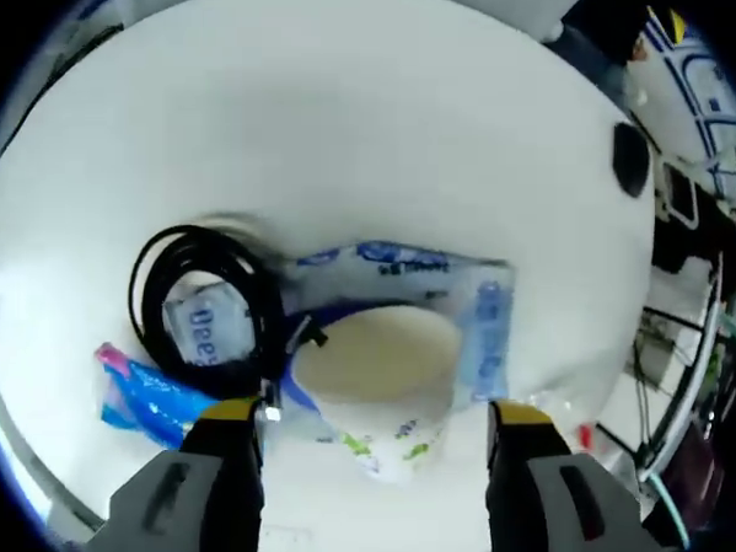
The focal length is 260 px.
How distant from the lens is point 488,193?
0.154 meters

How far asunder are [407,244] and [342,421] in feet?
0.341

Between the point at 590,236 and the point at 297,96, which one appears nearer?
the point at 297,96

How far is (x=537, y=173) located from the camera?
6.18 inches

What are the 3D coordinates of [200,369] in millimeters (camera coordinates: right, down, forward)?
(-100, 54, 125)

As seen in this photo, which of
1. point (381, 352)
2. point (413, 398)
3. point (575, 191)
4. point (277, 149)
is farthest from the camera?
point (575, 191)

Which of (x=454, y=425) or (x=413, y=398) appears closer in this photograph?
(x=413, y=398)

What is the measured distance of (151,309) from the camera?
0.118 meters

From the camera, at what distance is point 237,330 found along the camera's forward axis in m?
0.135

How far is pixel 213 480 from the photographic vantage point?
4.6 cm

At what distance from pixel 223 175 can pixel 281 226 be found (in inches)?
1.99

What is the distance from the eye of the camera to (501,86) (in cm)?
14.0

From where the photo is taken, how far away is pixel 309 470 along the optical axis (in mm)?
177

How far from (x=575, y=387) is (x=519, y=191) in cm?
23.9

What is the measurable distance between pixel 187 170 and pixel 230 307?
0.092 metres

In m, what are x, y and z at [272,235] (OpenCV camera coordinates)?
(-0.055, -0.023, 0.141)

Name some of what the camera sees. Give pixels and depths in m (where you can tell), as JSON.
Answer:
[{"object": "coiled black cable", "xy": [176, 289]}, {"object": "white table", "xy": [372, 123], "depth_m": 0.137}, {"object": "paper cup", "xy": [379, 381], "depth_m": 0.091}, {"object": "small blue packet", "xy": [151, 400]}]

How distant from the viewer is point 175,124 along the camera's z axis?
0.116 meters
